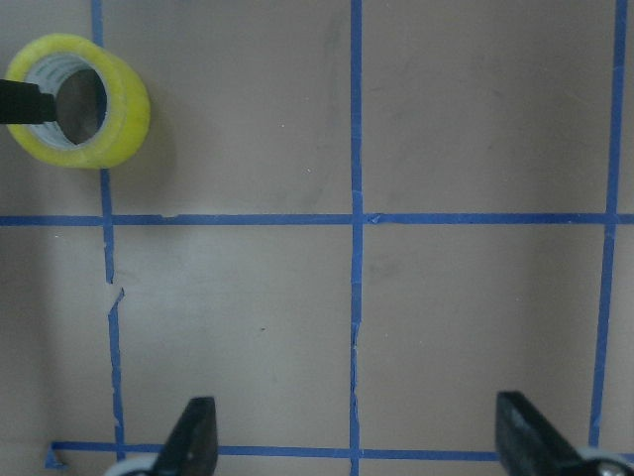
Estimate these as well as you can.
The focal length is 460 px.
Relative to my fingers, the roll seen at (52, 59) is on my left.
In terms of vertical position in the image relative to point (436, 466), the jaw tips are further up.
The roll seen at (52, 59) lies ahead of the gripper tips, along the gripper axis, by 255 millimeters.
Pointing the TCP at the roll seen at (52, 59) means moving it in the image up.
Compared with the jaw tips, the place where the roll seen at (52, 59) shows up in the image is higher.
